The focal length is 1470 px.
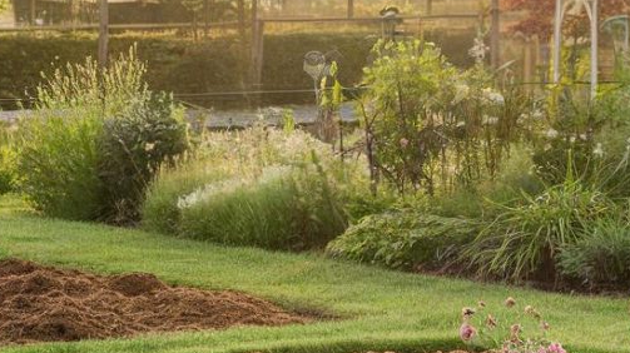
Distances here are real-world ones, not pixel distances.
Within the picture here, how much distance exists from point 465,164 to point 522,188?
27.9 inches

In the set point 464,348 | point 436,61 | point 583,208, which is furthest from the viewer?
point 436,61

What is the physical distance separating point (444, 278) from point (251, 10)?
65.2ft

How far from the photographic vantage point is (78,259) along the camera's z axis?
31.9ft

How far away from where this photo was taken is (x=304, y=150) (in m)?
11.2

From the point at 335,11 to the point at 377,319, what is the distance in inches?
1317

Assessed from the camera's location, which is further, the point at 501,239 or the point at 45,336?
the point at 501,239

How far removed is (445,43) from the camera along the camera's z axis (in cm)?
2815

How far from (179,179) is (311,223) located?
1605 mm

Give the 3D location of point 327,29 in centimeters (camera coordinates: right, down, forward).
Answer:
(24, -276, 2747)

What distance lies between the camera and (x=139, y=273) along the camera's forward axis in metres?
8.74

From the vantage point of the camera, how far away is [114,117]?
40.8ft

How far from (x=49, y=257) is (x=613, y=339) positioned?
4.47m

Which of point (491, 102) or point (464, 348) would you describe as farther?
point (491, 102)

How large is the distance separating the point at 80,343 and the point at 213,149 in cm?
558

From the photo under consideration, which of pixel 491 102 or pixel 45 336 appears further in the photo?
pixel 491 102

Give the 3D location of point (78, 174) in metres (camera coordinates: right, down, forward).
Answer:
(-2.01, -0.02, 12.46)

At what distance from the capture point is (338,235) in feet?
33.8

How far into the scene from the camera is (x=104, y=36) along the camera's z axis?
17.3 m

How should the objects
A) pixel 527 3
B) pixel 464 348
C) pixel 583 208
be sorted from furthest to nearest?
pixel 527 3 > pixel 583 208 > pixel 464 348

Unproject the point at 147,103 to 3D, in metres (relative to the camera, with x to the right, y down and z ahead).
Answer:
(-1.44, -0.63, 12.61)

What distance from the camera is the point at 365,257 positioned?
962 centimetres

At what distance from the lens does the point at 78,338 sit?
279 inches
